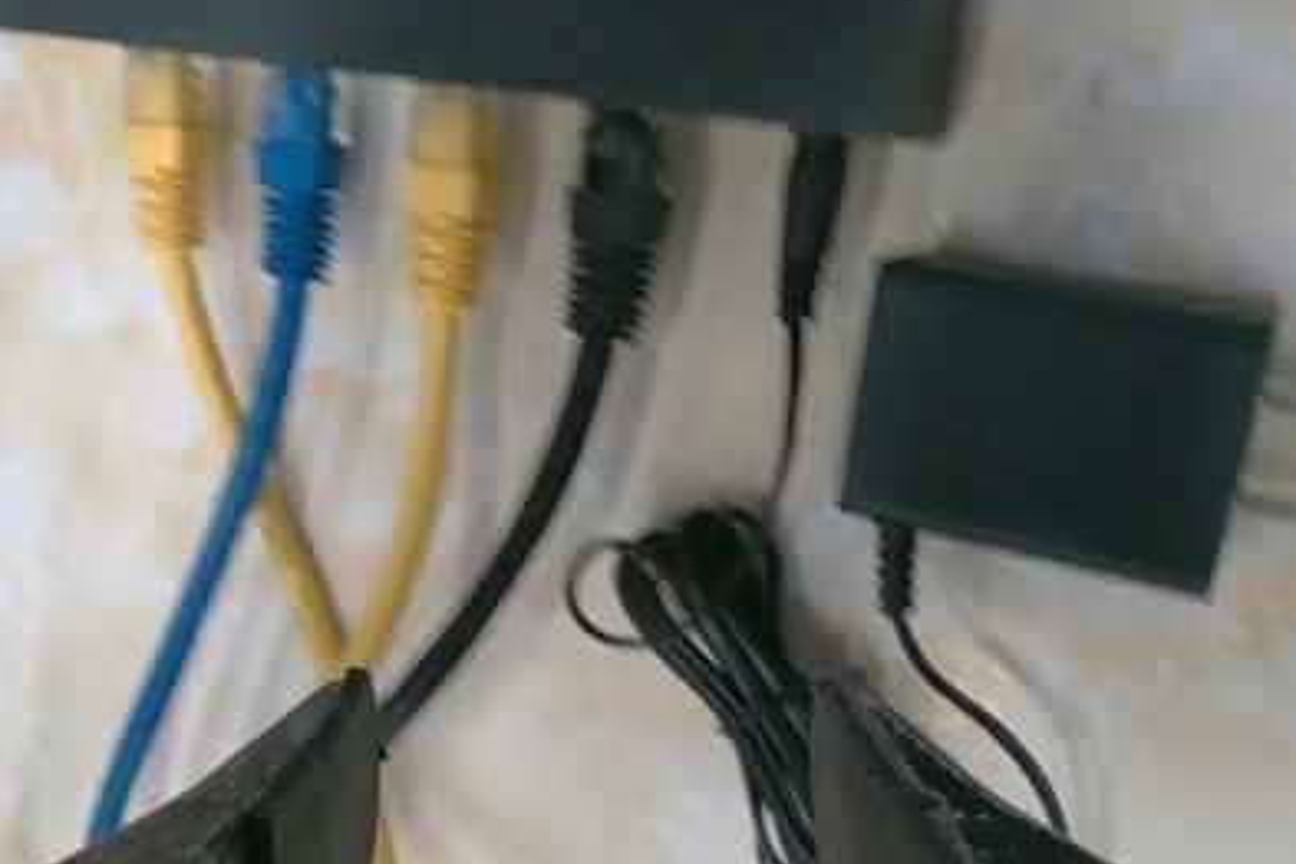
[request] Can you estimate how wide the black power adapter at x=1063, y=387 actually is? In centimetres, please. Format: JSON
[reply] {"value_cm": 4.7}
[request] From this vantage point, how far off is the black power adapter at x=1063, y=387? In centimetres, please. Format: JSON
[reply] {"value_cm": 17.4}
